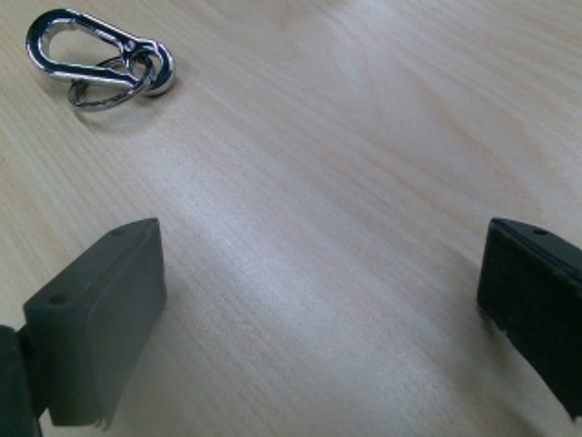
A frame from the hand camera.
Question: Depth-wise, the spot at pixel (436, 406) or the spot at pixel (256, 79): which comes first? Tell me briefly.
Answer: The spot at pixel (436, 406) is the nearer one.

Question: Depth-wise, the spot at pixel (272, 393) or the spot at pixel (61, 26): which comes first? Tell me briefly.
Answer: The spot at pixel (272, 393) is the nearer one.

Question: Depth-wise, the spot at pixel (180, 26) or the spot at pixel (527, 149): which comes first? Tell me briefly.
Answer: The spot at pixel (527, 149) is the nearer one.

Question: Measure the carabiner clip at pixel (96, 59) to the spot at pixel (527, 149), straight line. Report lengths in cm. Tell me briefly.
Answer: ~15.2 cm

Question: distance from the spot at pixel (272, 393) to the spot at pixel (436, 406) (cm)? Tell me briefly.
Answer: The distance is about 3.7 cm.

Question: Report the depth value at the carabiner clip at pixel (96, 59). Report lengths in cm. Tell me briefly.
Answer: I'd estimate 14.5 cm.

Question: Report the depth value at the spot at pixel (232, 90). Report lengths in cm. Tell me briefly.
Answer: Approximately 13.7 cm.

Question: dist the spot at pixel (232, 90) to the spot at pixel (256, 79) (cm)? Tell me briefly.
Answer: About 1.0 cm apart.

